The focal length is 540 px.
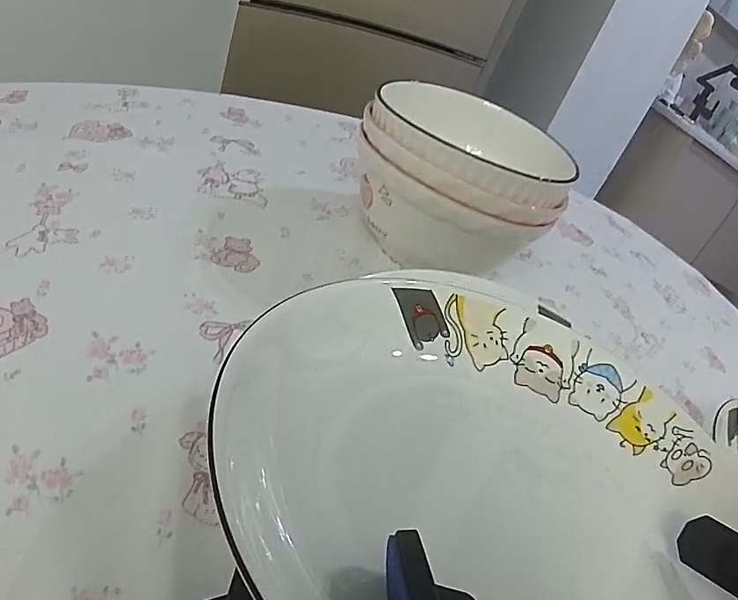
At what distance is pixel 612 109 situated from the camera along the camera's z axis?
1.245 meters

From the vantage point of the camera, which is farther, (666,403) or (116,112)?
(116,112)

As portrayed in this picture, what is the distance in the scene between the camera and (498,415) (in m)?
0.202

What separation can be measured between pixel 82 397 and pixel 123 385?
0.056 ft

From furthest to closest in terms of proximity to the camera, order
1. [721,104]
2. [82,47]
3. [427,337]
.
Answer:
1. [721,104]
2. [82,47]
3. [427,337]

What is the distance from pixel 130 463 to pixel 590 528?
0.168 metres

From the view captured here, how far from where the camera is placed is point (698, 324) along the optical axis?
1.443ft

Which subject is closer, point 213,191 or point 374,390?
point 374,390

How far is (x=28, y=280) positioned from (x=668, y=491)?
294 mm

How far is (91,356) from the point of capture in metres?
0.192

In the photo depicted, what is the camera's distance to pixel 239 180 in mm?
331

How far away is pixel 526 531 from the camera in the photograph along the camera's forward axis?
0.167 m

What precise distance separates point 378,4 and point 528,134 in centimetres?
83.9

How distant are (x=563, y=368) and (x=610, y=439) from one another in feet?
0.120

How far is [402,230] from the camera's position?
0.923ft

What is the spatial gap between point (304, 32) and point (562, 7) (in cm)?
75.6

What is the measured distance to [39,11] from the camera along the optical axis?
4.091 feet

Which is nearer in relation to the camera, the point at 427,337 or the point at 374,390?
the point at 374,390

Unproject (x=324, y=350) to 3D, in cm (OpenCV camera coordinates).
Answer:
(-1.4, 1.7, 17.6)

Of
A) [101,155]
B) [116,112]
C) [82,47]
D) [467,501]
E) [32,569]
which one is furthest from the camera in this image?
[82,47]

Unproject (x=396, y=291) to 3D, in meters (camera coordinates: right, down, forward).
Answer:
(0.011, -0.003, 0.207)

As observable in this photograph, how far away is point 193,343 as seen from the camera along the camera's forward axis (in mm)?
215

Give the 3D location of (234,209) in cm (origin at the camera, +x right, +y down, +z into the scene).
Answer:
(-7.6, -5.4, 30.3)
